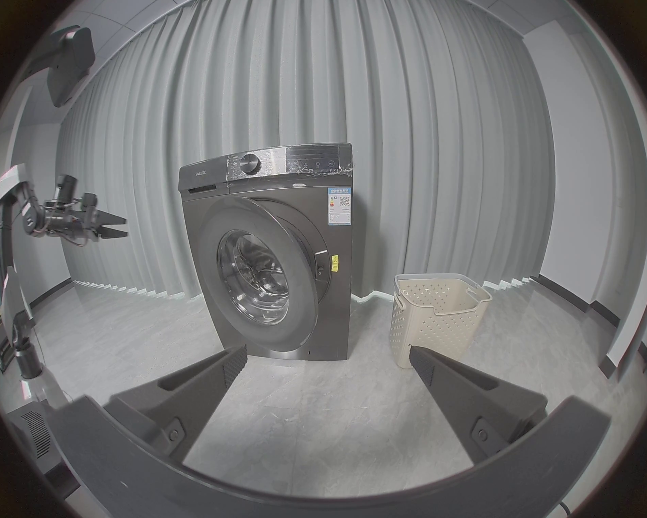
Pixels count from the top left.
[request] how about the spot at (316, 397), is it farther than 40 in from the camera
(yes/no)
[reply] no
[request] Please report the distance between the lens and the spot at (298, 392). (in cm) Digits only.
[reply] 58.5
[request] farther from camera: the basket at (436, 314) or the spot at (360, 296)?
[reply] spot at (360, 296)
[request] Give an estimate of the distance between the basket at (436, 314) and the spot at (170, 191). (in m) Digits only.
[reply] 1.660
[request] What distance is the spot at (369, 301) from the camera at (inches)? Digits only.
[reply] 47.0
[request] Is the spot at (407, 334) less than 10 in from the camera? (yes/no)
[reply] no
